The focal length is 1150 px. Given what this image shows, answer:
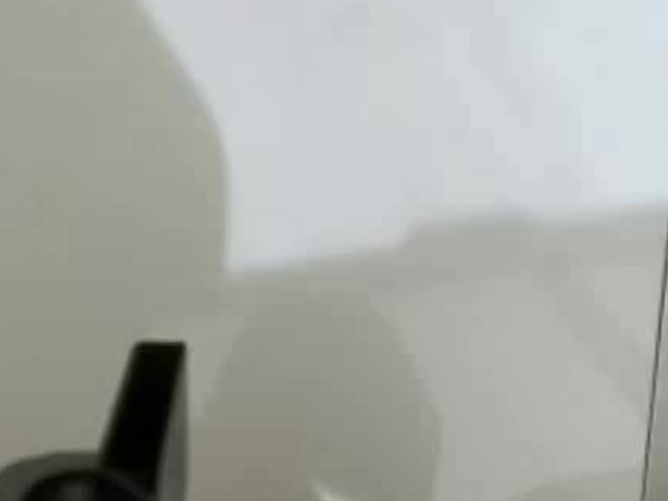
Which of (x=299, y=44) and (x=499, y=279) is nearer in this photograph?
(x=299, y=44)

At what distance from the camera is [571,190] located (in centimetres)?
40.4

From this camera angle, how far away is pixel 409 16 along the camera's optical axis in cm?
36.3

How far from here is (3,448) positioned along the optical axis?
0.400 metres

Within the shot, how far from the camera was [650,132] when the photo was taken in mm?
400

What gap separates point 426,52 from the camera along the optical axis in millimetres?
370

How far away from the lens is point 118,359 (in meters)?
0.394

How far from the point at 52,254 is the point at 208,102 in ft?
0.236

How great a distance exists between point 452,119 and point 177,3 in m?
0.099

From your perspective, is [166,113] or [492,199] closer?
[166,113]

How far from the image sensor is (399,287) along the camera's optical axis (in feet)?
1.333

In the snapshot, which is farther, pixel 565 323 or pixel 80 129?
pixel 565 323

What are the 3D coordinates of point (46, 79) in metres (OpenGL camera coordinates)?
(-0.088, 0.052, -0.345)

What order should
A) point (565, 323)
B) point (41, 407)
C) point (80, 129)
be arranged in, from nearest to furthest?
1. point (80, 129)
2. point (41, 407)
3. point (565, 323)

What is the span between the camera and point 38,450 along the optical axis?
1.325 feet

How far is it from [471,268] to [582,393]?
3.01 inches

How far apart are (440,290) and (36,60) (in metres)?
0.161

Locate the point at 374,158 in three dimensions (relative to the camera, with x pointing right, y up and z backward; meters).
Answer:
(0.013, 0.030, -0.382)

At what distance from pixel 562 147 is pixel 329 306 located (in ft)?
0.317

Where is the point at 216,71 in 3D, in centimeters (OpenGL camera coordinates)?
(-3.7, 5.6, -35.7)

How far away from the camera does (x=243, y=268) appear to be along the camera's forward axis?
389mm

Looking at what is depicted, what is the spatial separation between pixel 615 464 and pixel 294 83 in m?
0.213

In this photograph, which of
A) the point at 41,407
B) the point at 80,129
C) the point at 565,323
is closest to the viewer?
the point at 80,129
